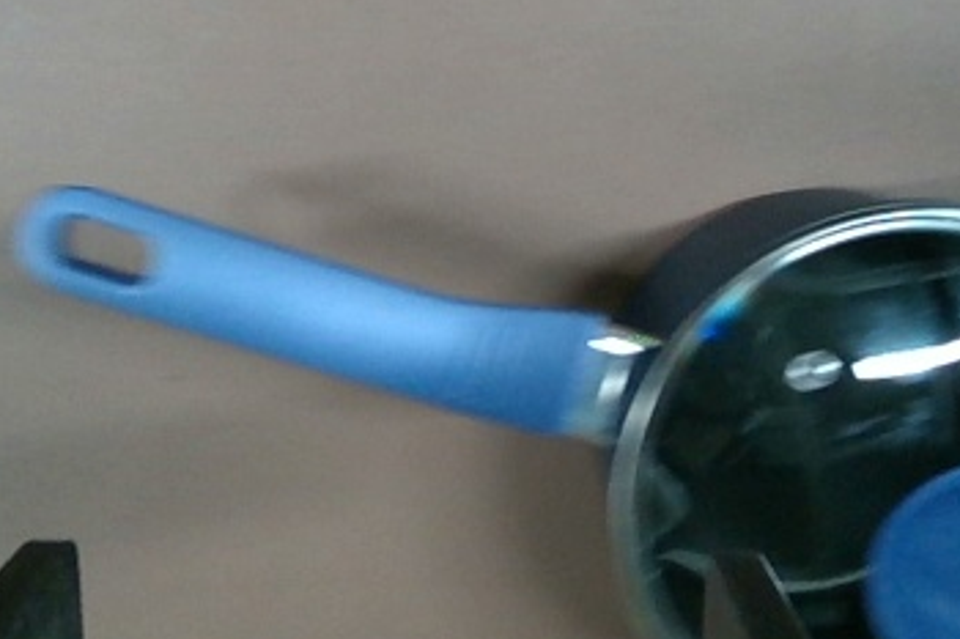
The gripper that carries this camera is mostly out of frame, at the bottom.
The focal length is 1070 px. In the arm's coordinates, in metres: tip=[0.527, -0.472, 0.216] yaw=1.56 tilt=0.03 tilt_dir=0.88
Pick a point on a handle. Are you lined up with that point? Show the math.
Handle: at (528, 368)
Where the gripper would land: (412, 387)
Gap right in the picture ≈ 0.032 m
Gap up in the picture ≈ 0.002 m
Picture right, in the arm's axes = (cos(yaw), sin(yaw)) = (cos(1.56), sin(1.56)) = (0.011, 1.000)
Picture up, in the arm's axes = (-sin(yaw), cos(yaw)) = (-1.000, 0.011)
Move = gap right × picture right + gap up × picture up = 0.032 × (0.011, 1.000) + 0.002 × (-1.000, 0.011) = (-0.002, 0.032) m
New position = tip + move = (0.527, -0.472) + (-0.002, 0.032) = (0.525, -0.440) m
Distance to move = √((-0.002)² + 0.032²) = 0.032 m
Lined up (within 0.02 m)? 0.032 ≥ 0.02, so no
